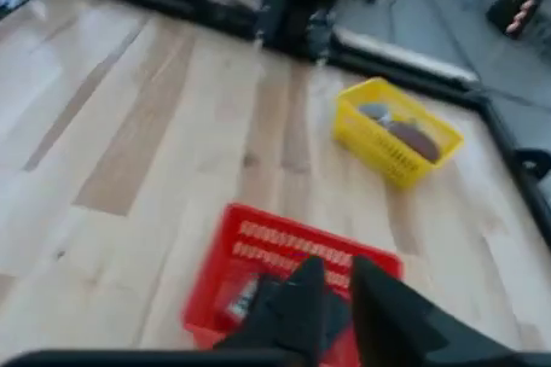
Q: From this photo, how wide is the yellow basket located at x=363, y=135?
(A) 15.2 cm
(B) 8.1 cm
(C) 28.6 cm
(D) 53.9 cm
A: A
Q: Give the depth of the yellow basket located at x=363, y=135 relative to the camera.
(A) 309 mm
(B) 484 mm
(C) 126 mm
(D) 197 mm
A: B
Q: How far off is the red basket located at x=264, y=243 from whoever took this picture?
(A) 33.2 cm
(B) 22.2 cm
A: A
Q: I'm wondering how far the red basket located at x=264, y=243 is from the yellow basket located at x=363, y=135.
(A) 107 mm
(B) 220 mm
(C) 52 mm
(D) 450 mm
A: B
